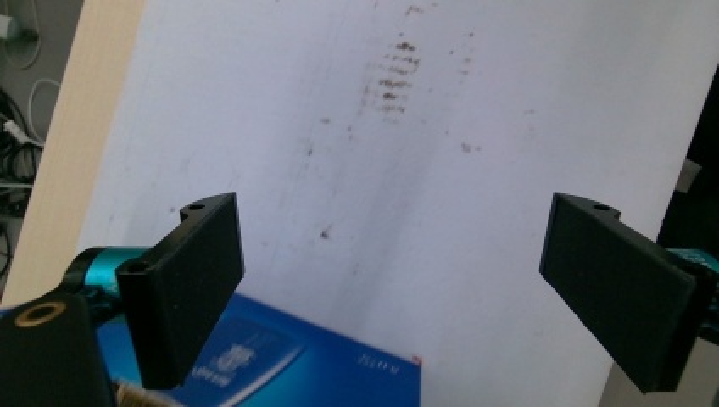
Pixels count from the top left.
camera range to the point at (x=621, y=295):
78 mm
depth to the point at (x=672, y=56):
286 mm
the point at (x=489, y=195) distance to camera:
308 mm
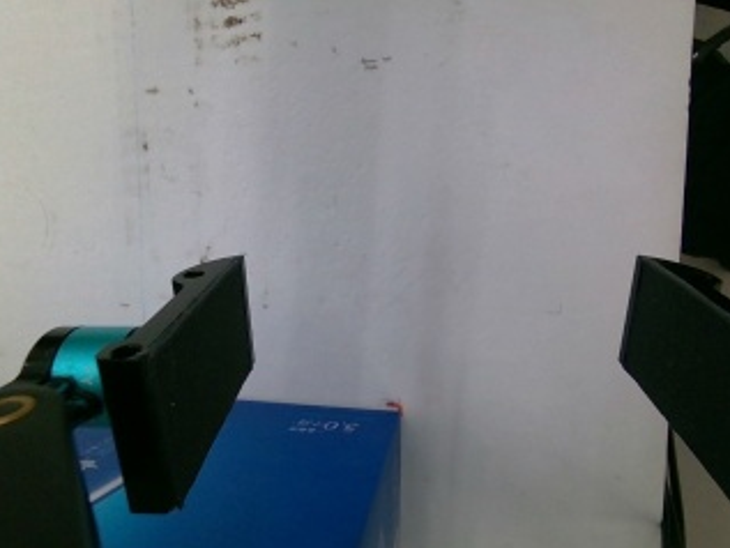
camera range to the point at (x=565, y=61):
247 mm
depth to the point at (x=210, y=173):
288 mm
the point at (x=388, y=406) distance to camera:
280 mm
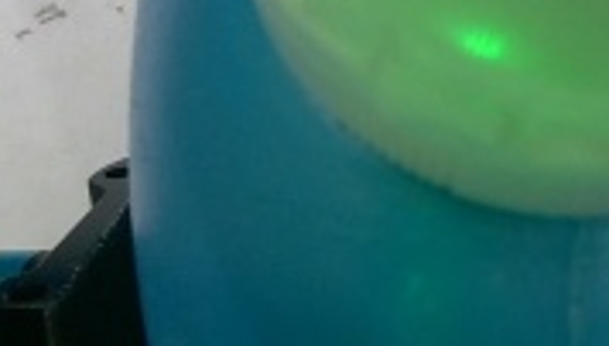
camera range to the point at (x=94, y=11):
232 mm
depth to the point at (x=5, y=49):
231 mm
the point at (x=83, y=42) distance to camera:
230 mm
